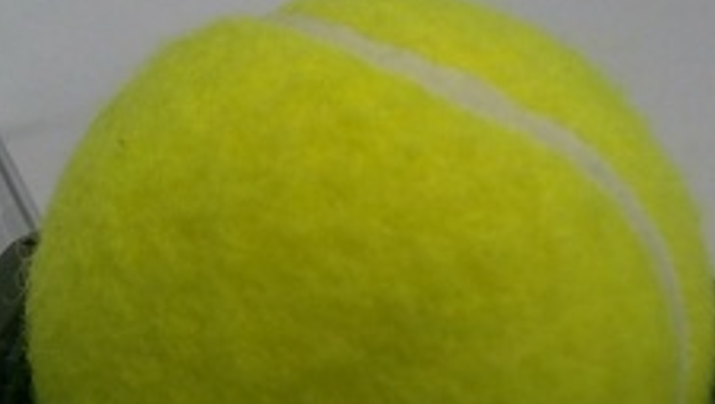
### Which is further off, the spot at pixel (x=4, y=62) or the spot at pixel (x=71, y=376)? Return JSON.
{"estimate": "spot at pixel (x=4, y=62)"}

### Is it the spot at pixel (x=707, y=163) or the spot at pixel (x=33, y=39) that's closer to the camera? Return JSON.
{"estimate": "spot at pixel (x=33, y=39)"}

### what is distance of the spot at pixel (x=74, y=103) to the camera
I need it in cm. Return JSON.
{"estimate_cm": 23.7}

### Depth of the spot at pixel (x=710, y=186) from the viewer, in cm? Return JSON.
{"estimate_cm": 29.2}

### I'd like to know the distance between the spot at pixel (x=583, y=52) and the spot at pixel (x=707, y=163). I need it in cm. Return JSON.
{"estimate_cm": 6.5}

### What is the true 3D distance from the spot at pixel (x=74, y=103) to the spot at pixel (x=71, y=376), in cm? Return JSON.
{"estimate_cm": 21.5}

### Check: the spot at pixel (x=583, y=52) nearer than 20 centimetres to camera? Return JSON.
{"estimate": false}

